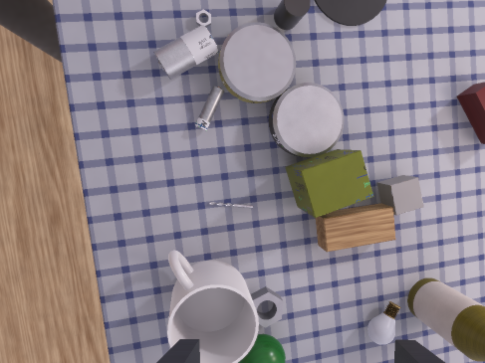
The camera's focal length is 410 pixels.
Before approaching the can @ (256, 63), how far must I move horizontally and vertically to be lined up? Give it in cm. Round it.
The end effector points straight at the can @ (256, 63) after shifting 3 centimeters to the left and 16 centimeters up.
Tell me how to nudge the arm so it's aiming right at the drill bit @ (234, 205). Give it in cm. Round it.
In the wrist camera view, aligning the jaws with the drill bit @ (234, 205) takes a move of 6 centimeters to the left and 0 centimeters up.
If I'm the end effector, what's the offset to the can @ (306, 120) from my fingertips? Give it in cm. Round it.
My fingers reach the can @ (306, 120) once I move 3 centimeters to the right, 10 centimeters up and 33 centimeters forward.
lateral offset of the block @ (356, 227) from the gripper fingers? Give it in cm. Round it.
Laterally, the block @ (356, 227) lies away from the gripper tips by 9 centimeters to the right.
